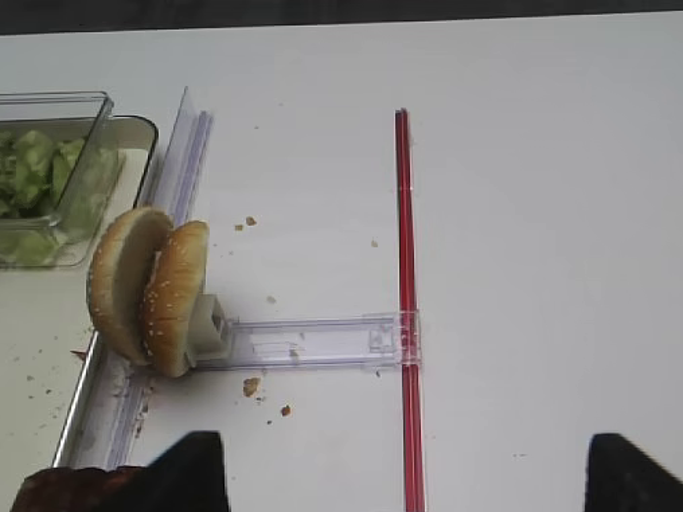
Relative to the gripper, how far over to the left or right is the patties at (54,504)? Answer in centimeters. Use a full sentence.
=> The lateral offset of the patties at (54,504) from the gripper fingertips is 15.4 centimeters left.
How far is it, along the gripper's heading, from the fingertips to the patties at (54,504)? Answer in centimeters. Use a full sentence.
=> The along-axis distance from the fingertips to the patties at (54,504) works out to 14.0 centimeters.
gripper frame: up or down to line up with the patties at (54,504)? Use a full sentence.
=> To aim directly at the patties at (54,504), the end effector must shift, in its own frame, down.
